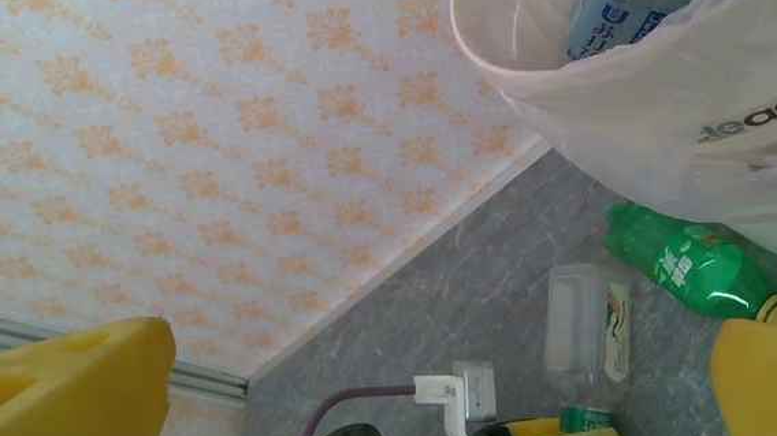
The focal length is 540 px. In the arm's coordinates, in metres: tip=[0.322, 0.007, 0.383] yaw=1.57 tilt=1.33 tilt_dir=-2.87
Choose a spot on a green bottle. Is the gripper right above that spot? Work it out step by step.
Green bottle: at (703, 269)
Spot straight below the gripper: below the picture
Error right in the picture ≈ -0.058 m
Error up in the picture ≈ 0.159 m
Picture right, in the arm's axes = (cos(yaw), sin(yaw)) = (cos(1.57), sin(1.57)) = (0.001, 1.000)
Picture up, in the arm's axes = (-sin(yaw), cos(yaw)) = (-1.000, 0.001)
Move = error right × picture right + error up × picture up = -0.058 × (0.001, 1.000) + 0.159 × (-1.000, 0.001) = (-0.159, -0.058) m
New position = tip + move = (0.322, 0.007) + (-0.159, -0.058) = (0.163, -0.051) m
Length of the move = √((-0.159)² + (-0.058)²) = 0.169 m
Lined up (within 0.02 m)? 0.169 ≥ 0.02, so no
